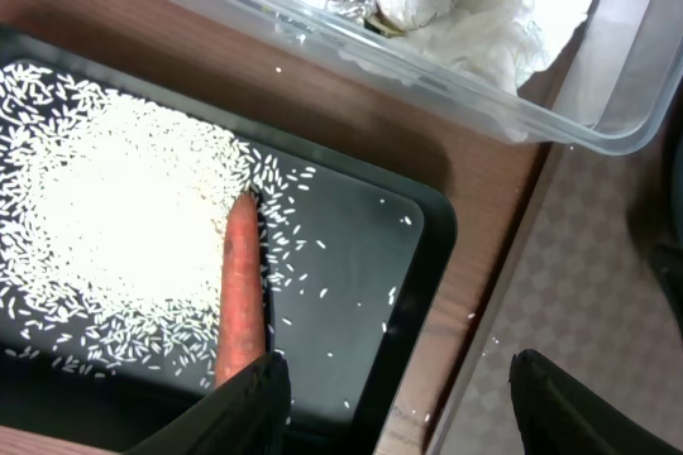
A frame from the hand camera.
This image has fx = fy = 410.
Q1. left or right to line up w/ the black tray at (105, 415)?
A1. Left.

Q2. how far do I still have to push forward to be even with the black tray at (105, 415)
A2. 93 millimetres.

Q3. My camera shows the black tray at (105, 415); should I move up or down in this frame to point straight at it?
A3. Down.

